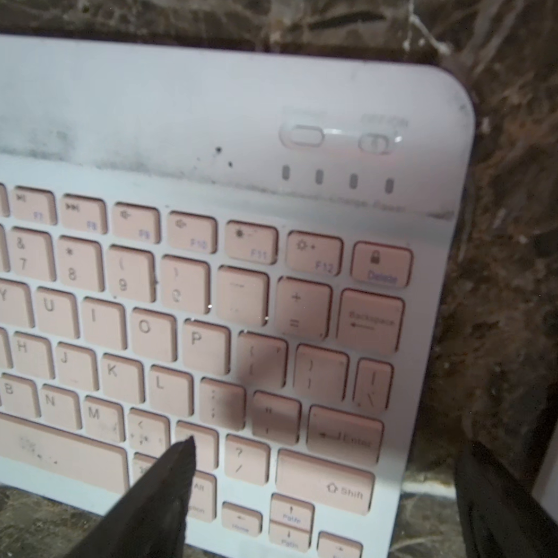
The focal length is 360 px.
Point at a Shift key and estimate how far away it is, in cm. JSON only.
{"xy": [315, 480], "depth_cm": 10.6}
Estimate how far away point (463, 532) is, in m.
0.089
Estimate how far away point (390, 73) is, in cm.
7.6
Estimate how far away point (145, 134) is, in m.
0.090
